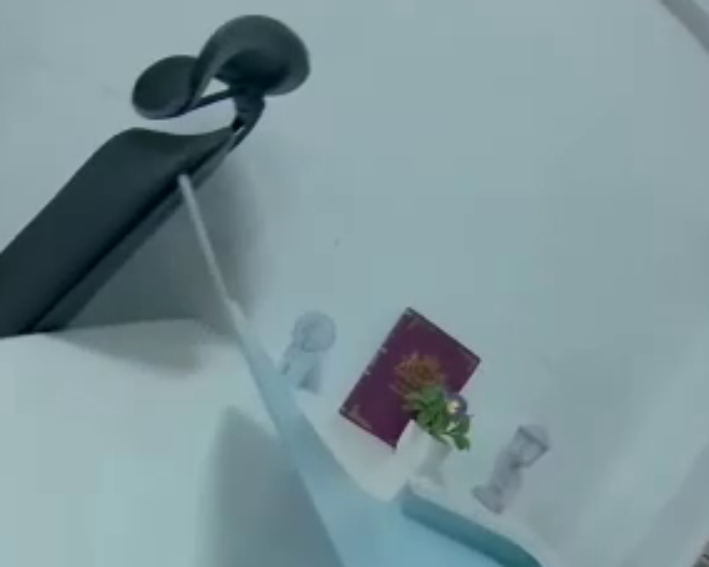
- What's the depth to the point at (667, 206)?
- 741 mm
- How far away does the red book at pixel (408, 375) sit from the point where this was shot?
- 622 mm
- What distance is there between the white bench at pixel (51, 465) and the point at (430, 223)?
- 657 mm
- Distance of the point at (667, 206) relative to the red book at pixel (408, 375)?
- 727 mm
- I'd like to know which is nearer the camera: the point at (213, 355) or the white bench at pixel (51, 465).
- The white bench at pixel (51, 465)
